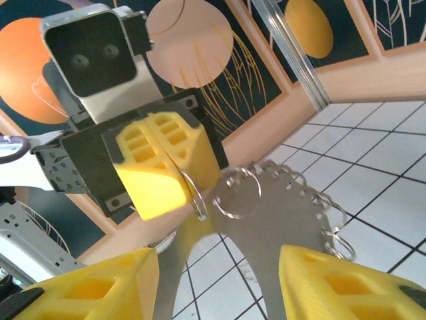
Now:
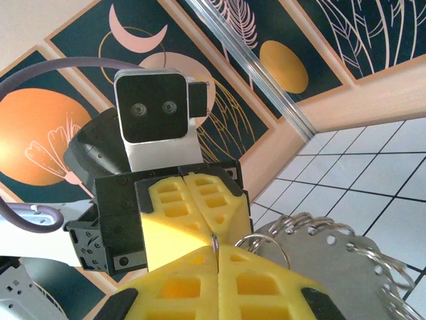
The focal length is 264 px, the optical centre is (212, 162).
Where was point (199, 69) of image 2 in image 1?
[218, 19]
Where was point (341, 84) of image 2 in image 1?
[367, 53]
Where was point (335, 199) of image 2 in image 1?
[339, 171]
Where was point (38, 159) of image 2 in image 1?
[45, 96]
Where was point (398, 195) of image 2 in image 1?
[404, 174]
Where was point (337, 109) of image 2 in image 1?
[357, 80]
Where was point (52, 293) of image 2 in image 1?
[56, 226]
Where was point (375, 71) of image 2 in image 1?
[408, 43]
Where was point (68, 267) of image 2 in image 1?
[71, 205]
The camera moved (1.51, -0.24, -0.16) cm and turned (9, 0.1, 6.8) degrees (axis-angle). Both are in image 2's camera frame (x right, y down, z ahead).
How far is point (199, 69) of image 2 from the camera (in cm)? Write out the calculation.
Match in image 1: (218, 19)
Lens distortion: small
Without the rotation = (218, 19) rotated by (-9, -0.1, -6.8) degrees = (204, 69)
Disparity in x = 204 − 199 = 5 px, too small to triangulate
Depth ≈ 80.3 cm
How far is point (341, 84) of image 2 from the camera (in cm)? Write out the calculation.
Match in image 1: (367, 53)
Lens distortion: small
Without the rotation = (367, 53) rotated by (-9, -0.1, -6.8) degrees = (347, 83)
Disparity in x = 347 − 341 = 6 px, too small to triangulate
Depth ≈ 63.7 cm
